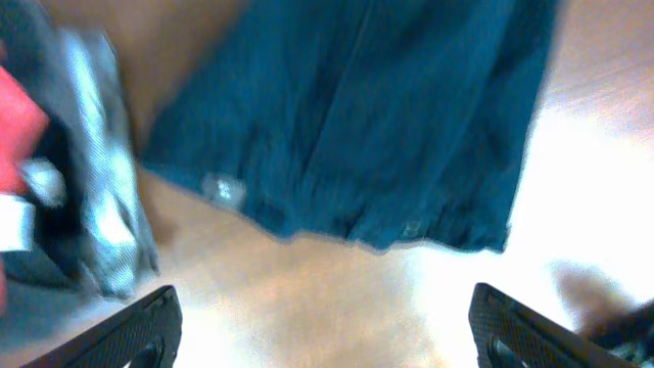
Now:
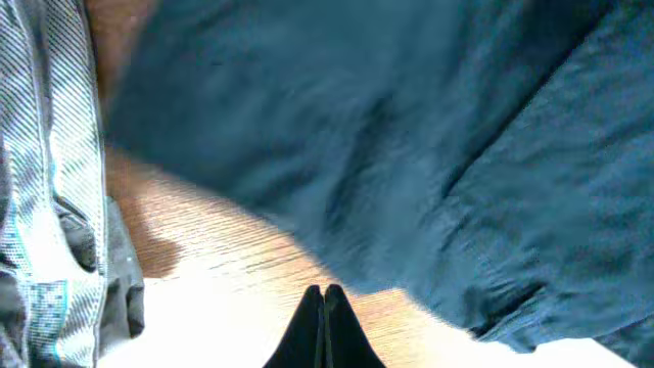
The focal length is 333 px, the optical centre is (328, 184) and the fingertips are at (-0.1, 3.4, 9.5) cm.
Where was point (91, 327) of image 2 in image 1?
[130, 266]
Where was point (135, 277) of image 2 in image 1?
[152, 242]
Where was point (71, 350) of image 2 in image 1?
[120, 280]
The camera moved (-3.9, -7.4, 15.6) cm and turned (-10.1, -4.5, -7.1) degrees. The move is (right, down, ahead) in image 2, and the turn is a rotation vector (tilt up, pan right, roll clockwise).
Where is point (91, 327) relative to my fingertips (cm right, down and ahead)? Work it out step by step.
Same point in image 1: (130, 266)
Lens distortion: small
Without the rotation = (130, 266) rotated by (10.1, 4.5, 7.1) degrees = (163, 182)
Shift in y = 182 - 327 = -145 px
Pixels from centre = 182 - 184 = -2 px
Depth = (focal length * move down - pixels from centre * move ahead) / shift = (333 * (-7.4) - (-2) * 15.6) / (-145) = (-2464.2 - (-31.2)) / (-145) = -2433 / (-145) = 16.8 cm
Right of the camera: about -12.1 cm
Down from the camera: about 7.3 cm
Offset = (right, down, depth) - fingertips = (-12.1, 7.3, 16.8) - (-0.1, 3.4, 9.5) = (-12.0, 3.9, 7.3) cm
Between the fingers? no
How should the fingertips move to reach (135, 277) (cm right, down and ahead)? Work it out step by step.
Same point in image 1: (152, 242)
Lens distortion: small
Without the rotation = (152, 242) rotated by (10.1, 4.5, 7.1) degrees = (184, 162)
Shift in y = 162 - 277 = -115 px
Pixels from centre = 162 - 184 = -22 px
Depth = (focal length * move down - pixels from centre * move ahead) / shift = (333 * (-7.4) - (-22) * 15.6) / (-115) = (-2464.2 - (-343.2)) / (-115) = -2121 / (-115) = 18.4 cm
Right of the camera = (x - centre x) * depth / focal length = (135 - 328) * 18.4 / 333 = -10.7 cm
Down from the camera = (y - centre y) * depth / focal length = (277 - 184) * 18.4 / 333 = 5.1 cm
Offset = (right, down, depth) - fingertips = (-10.7, 5.1, 18.4) - (-0.1, 3.4, 9.5) = (-10.6, 1.7, 8.9) cm
Between the fingers? no
